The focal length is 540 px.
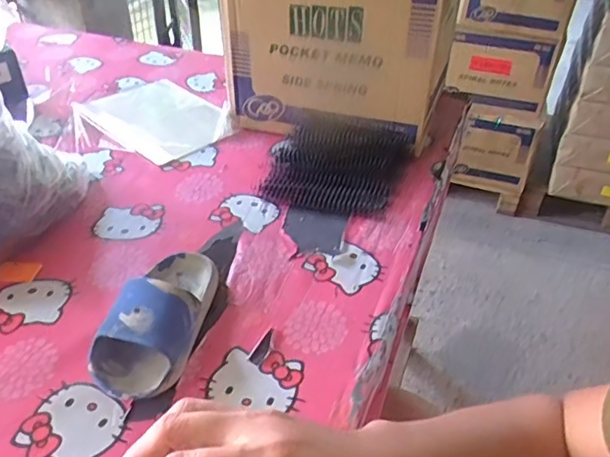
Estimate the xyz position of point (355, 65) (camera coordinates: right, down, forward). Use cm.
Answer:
(7.2, -23.1, 76.5)

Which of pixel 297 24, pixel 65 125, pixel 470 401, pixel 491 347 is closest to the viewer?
pixel 297 24

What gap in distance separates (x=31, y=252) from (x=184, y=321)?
25.1 cm

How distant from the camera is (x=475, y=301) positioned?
1751mm

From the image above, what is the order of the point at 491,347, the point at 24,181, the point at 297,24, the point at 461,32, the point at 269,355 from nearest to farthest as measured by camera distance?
1. the point at 269,355
2. the point at 24,181
3. the point at 297,24
4. the point at 491,347
5. the point at 461,32

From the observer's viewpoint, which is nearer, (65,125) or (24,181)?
(24,181)

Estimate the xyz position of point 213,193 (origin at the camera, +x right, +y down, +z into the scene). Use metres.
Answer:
(-0.122, -0.047, 0.721)

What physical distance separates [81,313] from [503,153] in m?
1.751

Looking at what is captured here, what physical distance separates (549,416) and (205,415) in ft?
0.787

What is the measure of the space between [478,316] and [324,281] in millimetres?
1278

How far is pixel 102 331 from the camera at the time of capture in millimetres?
479

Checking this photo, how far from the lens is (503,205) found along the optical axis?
2.080 meters

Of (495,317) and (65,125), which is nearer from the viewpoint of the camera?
(65,125)

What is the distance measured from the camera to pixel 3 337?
51.6 centimetres

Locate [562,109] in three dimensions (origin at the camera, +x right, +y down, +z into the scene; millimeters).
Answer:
(962, -444, 2020)

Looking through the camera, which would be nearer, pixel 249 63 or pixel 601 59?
pixel 249 63

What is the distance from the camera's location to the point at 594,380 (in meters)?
1.599

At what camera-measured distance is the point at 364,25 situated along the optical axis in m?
0.709

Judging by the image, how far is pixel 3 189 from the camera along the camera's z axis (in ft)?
1.825

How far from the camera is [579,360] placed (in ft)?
5.235

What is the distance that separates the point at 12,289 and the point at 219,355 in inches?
9.59

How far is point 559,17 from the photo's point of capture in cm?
169.4

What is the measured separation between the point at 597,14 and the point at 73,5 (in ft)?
6.179
